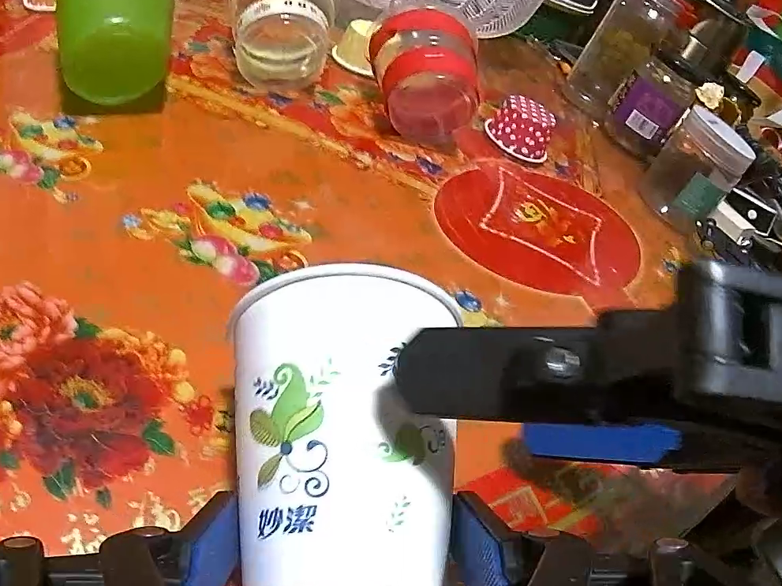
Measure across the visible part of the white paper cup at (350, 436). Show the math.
Physical span ≈ 5.5 cm
Opposite edges: (235, 431), (454, 441)
Apparent span = √((454 − 235)² + (441 − 431)²) = 219 px
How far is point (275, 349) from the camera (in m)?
0.143
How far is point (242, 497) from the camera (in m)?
0.142
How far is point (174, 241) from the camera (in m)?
0.239
